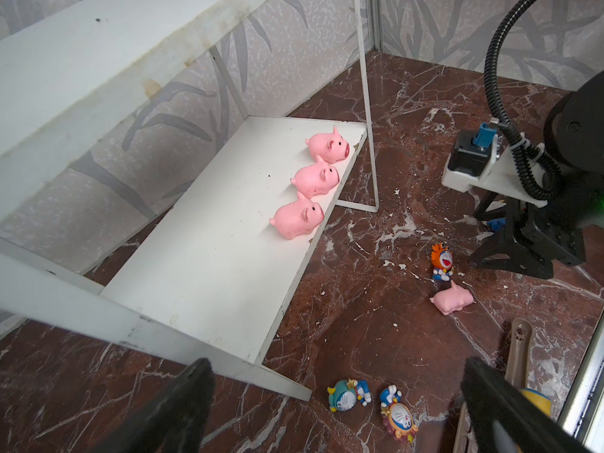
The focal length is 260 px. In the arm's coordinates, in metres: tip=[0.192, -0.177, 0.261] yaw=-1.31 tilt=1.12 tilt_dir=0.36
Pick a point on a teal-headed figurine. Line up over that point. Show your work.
Teal-headed figurine: at (346, 396)
Where the gripper would land: (380, 414)
Error right in the image ≈ -0.035 m
Error up in the image ≈ 0.016 m
Image right, in the arm's axes = (cos(yaw), sin(yaw)) = (cos(-1.31), sin(-1.31)) = (0.258, -0.966)
Image up, in the arm's axes = (-sin(yaw), cos(yaw)) = (0.966, 0.258)
Move = error right · image right + error up · image up = -0.035 · (0.258, -0.966) + 0.016 · (0.966, 0.258) = (0.006, 0.038) m
New position = tip + move = (0.192, -0.177) + (0.006, 0.038) = (0.198, -0.139) m
Distance to move = √(0.006² + 0.038²) = 0.038 m
Lined up before moving (within 0.02 m)? 0.038 ≥ 0.02, so no
